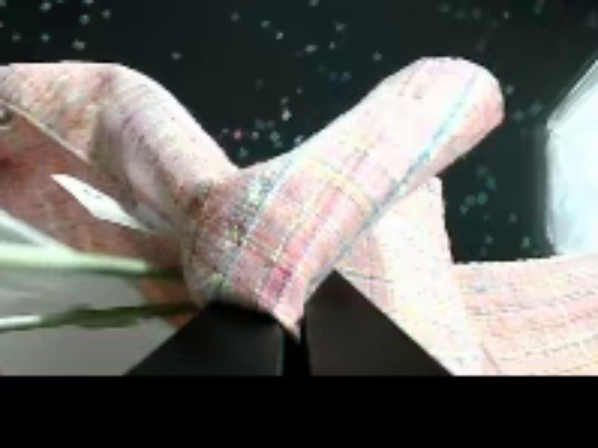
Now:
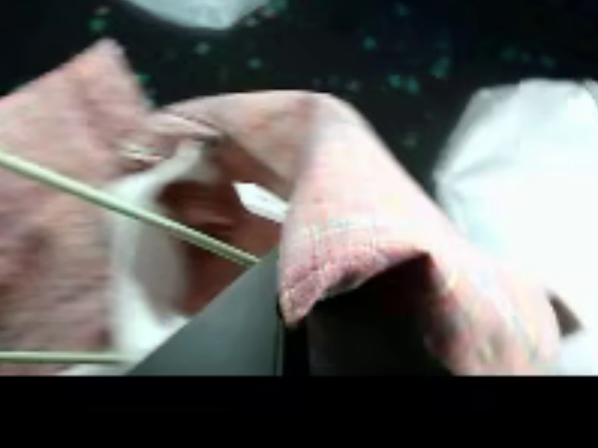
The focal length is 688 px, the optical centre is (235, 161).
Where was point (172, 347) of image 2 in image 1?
on the gripper
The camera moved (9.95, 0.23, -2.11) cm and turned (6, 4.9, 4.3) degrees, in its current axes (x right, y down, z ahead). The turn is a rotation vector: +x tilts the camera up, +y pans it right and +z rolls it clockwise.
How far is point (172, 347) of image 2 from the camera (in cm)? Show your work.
In image 1: it moves with the camera, so can't triangulate
Depth by eye: about 11.2 cm
